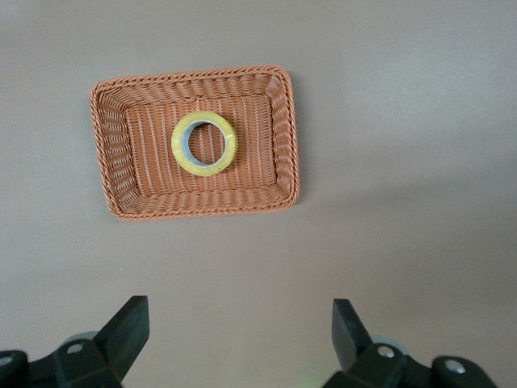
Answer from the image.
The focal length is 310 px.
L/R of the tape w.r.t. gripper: Left
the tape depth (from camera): 542 mm
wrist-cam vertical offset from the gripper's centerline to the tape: Up: 140 mm
